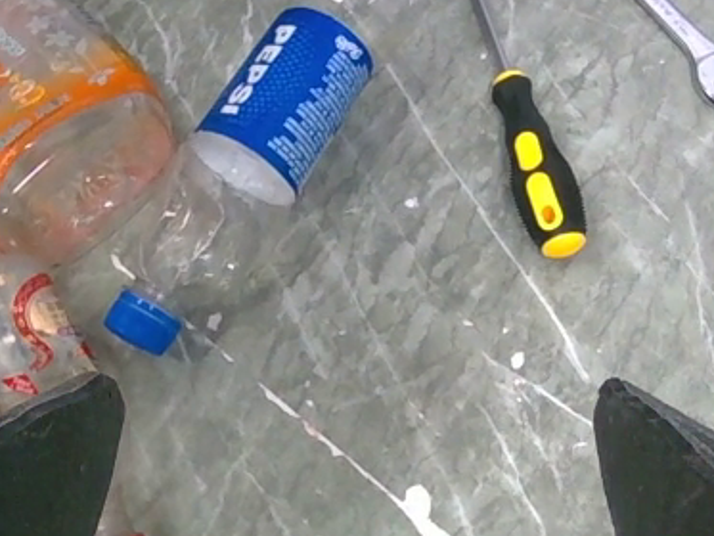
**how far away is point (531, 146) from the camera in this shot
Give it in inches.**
15.5 in

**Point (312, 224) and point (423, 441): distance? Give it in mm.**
120 mm

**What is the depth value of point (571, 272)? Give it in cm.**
39.3 cm

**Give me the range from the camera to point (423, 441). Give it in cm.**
36.3 cm

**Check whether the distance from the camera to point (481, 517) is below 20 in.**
yes

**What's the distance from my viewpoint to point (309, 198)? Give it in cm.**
41.6 cm

